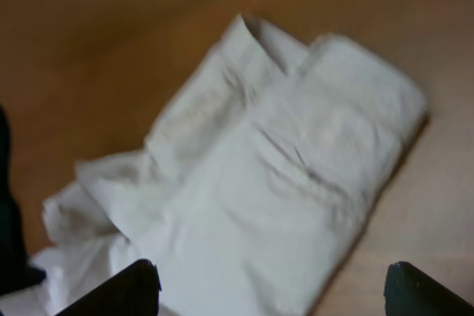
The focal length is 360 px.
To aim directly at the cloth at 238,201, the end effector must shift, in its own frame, down.
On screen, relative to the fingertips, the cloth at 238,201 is higher.
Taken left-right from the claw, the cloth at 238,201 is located 1 inch to the left.
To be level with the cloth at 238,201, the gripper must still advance 7 inches.
